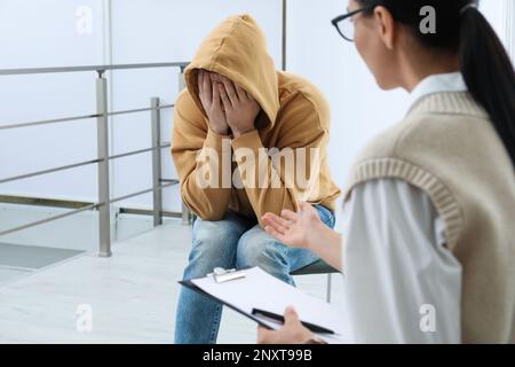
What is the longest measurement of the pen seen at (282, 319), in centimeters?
14.4 cm
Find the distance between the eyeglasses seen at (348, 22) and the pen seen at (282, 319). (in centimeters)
51.8 cm
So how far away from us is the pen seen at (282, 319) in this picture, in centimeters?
207.6 cm
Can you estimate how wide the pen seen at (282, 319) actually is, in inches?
0.4 in
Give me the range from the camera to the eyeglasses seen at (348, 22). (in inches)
76.3 in
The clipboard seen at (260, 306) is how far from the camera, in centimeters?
213.2 cm
